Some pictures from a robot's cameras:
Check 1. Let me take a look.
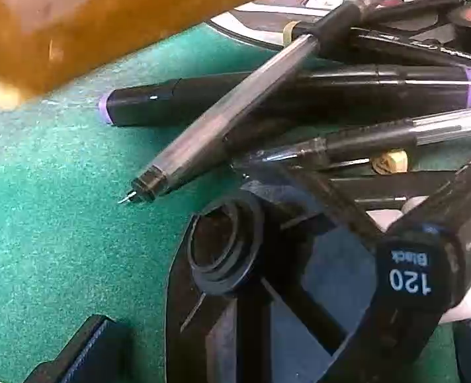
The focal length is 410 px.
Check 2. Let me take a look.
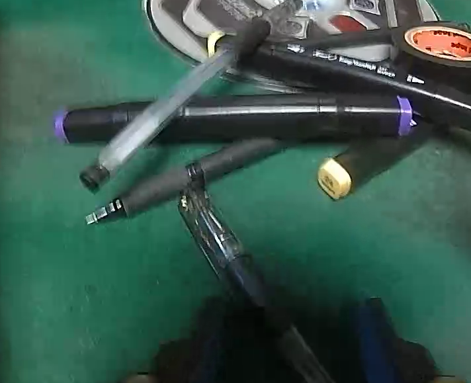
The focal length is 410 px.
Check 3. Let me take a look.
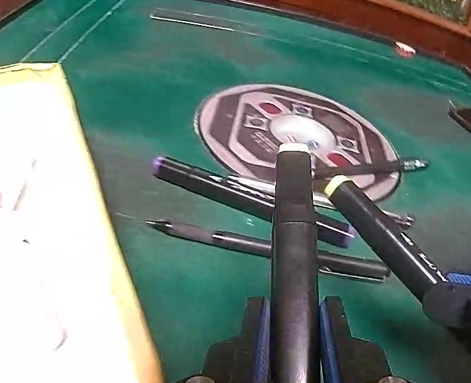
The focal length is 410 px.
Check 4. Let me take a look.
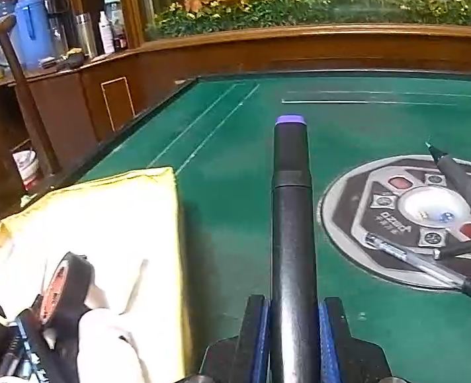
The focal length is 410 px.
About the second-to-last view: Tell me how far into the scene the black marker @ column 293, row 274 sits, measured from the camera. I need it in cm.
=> 12.1
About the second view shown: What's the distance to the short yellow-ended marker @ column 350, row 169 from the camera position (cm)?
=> 14.8
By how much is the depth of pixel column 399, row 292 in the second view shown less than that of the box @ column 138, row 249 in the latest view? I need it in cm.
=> 18.2
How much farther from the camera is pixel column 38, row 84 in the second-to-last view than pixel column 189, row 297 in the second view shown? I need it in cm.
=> 14.6
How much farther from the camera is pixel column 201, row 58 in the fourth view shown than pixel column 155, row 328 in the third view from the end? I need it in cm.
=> 130.2
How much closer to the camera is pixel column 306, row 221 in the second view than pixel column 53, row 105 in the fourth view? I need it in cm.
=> 140.9
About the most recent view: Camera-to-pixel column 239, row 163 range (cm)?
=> 43.8
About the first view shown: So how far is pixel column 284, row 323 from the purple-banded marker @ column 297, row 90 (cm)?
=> 8.5
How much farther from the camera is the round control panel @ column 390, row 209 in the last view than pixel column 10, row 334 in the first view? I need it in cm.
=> 19.8
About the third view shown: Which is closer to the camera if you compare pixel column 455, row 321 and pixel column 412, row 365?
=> pixel column 455, row 321
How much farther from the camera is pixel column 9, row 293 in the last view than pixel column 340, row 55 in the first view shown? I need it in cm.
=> 13.9
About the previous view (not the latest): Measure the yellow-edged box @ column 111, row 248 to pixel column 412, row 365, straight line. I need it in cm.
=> 17.7
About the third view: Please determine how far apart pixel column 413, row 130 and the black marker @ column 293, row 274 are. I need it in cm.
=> 38.3
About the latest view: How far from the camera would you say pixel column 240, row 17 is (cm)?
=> 135.3
